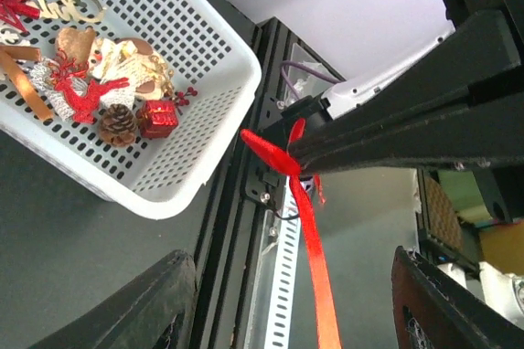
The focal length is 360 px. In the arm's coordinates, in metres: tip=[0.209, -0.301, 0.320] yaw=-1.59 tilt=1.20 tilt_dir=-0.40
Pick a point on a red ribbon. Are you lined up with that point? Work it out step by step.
Red ribbon: at (275, 157)
Where the gripper would land if lowered straight down: (23, 344)
Error right in the image ≈ -0.006 m (as if seen from straight overhead; perspective puts the point's pixel right of the landing spot)
Error up in the image ≈ 0.035 m
Image right, in the arm's axes = (cos(yaw), sin(yaw)) = (cos(-1.59), sin(-1.59)) = (-0.019, -1.000)
Image up, in the arm's axes = (-sin(yaw), cos(yaw)) = (1.000, -0.019)
Move = error right × image right + error up × image up = -0.006 × (-0.019, -1.000) + 0.035 × (1.000, -0.019) = (0.035, 0.005) m
New position = tip + move = (0.209, -0.301) + (0.035, 0.005) = (0.244, -0.296) m
Length of the move = √(0.035² + 0.005²) = 0.035 m
Lined up (within 0.02 m)? 0.035 ≥ 0.02, so no
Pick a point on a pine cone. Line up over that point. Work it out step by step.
Pine cone: at (116, 129)
Where the gripper would land if lowered straight down: (23, 344)
Error right in the image ≈ 0.001 m
Error up in the image ≈ 0.190 m
Image right, in the arm's axes = (cos(yaw), sin(yaw)) = (cos(-1.59), sin(-1.59)) = (-0.019, -1.000)
Image up, in the arm's axes = (-sin(yaw), cos(yaw)) = (1.000, -0.019)
Move = error right × image right + error up × image up = 0.001 × (-0.019, -1.000) + 0.190 × (1.000, -0.019) = (0.190, -0.005) m
New position = tip + move = (0.209, -0.301) + (0.190, -0.005) = (0.399, -0.306) m
Length of the move = √(0.190² + (-0.005)²) = 0.190 m
Lined up already (within 0.02 m)? 0.190 ≥ 0.02, so no
